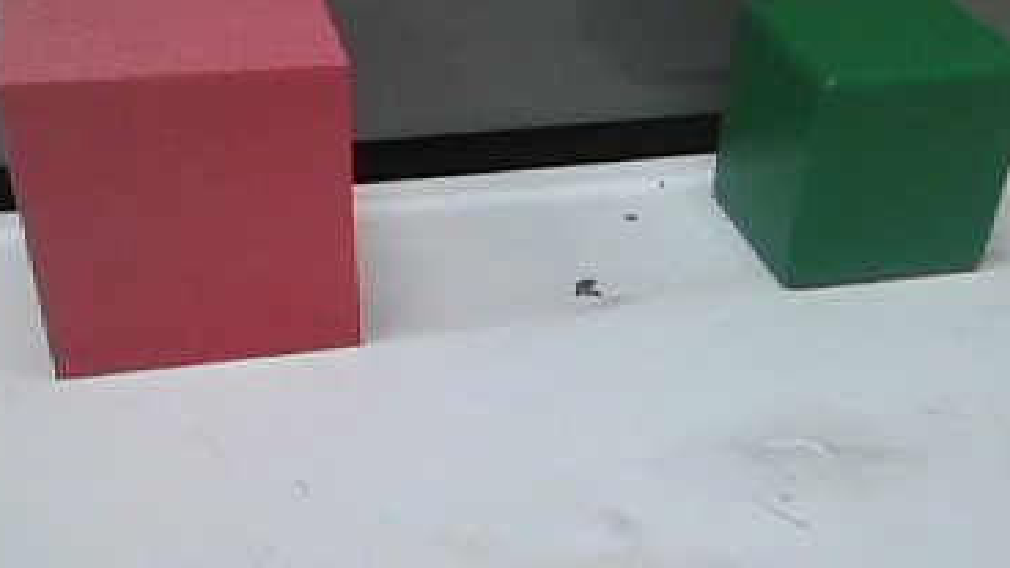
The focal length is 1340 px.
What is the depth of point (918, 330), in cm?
28.9
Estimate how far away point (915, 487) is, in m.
0.247
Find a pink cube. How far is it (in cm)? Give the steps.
Pixel: (168, 86)
Endpoints: (12, 171), (349, 150)
Size in the image = sqrt((349 - 12)^2 + (171 - 150)^2) = 338 px
True size ≈ 5.7 cm
Distance from the camera = focal length * true size / size in the image = 1340 * 5.7 / 338 = 22.6 cm
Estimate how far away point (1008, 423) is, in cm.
26.3
